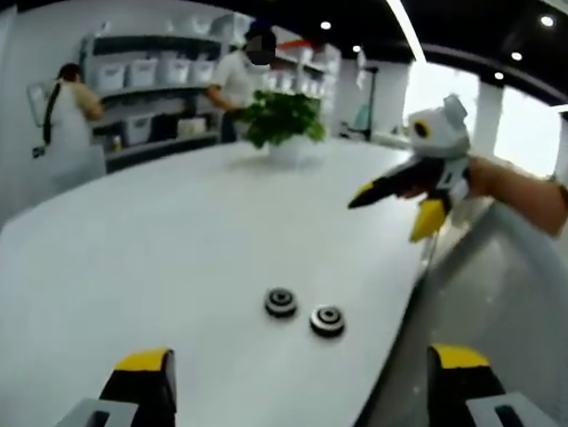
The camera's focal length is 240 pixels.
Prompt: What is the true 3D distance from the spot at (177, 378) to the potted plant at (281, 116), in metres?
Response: 0.85

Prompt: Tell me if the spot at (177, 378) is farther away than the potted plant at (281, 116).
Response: No

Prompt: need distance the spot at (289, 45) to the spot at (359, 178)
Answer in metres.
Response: 3.56

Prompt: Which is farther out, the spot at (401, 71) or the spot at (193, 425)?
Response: spot at (401, 71)

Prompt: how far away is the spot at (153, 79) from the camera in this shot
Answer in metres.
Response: 1.77

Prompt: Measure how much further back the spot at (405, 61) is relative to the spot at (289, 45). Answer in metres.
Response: 0.73

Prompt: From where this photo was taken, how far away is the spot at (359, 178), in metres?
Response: 0.87

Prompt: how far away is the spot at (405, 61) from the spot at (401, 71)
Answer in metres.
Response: 0.27

